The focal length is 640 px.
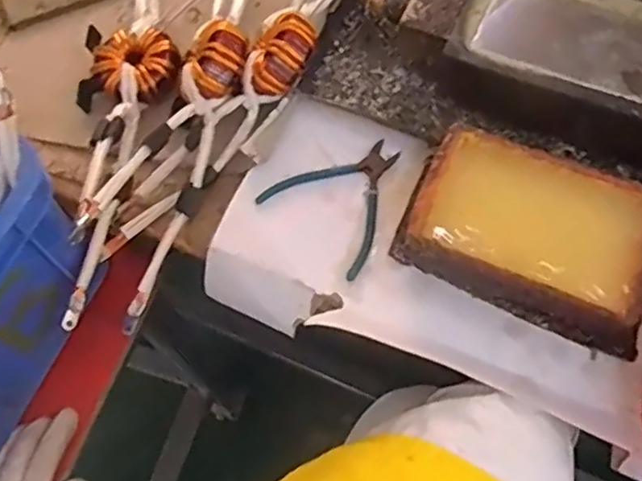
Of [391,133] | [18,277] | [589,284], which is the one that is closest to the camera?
[589,284]

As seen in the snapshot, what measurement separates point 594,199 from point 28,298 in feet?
1.743

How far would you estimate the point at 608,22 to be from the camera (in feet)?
2.045

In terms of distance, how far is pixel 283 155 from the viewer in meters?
0.663

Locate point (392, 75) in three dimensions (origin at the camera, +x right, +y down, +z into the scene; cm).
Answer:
(8.1, -18.7, 71.0)

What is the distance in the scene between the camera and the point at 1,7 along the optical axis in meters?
0.805

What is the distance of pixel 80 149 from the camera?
2.419ft

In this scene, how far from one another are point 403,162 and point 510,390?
0.250 meters

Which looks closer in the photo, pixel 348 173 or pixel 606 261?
pixel 606 261

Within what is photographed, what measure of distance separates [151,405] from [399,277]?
0.672 m

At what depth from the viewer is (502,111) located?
0.665 m

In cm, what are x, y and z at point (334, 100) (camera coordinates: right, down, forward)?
(1.6, -15.4, 69.7)

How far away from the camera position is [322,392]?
123.3cm

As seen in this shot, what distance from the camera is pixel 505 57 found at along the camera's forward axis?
614 millimetres

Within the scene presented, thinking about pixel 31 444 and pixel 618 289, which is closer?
pixel 618 289

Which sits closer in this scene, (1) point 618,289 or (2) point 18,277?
(1) point 618,289

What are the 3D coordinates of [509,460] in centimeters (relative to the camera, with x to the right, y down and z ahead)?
(14.9, 17.2, 51.5)

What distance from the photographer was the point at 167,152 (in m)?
0.686

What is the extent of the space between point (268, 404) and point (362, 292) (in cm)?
71.4

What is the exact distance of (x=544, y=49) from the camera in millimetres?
616

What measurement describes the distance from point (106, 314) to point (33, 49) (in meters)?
0.357

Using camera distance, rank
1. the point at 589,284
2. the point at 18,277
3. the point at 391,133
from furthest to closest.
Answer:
the point at 391,133 > the point at 18,277 > the point at 589,284

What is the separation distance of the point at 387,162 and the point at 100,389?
371mm
